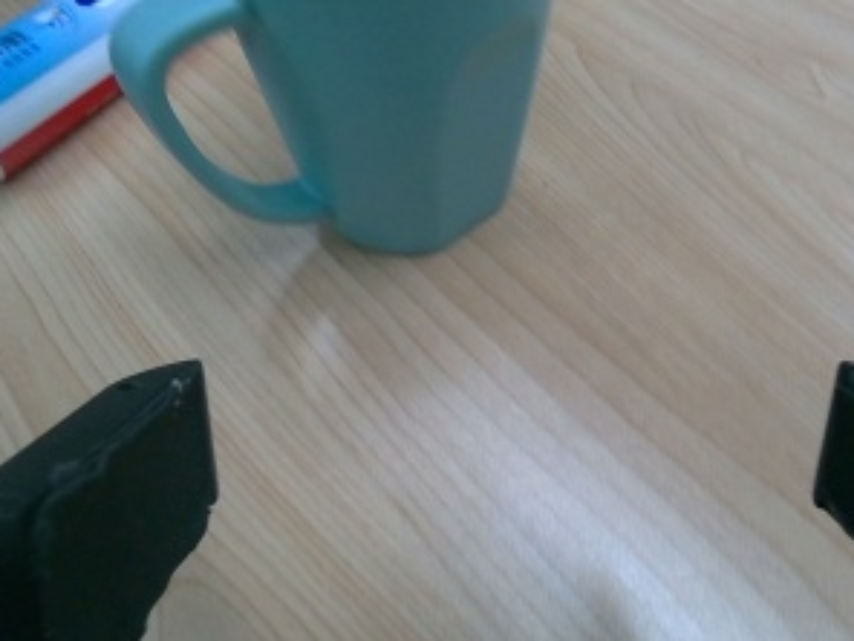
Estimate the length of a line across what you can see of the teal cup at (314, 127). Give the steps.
Physical size ~ 9.9 cm
Edges: (151, 127), (523, 127)
Apparent size = 523 - 151 = 372 px
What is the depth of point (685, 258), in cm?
20.8
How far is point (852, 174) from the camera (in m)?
0.23
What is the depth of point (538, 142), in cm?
23.5
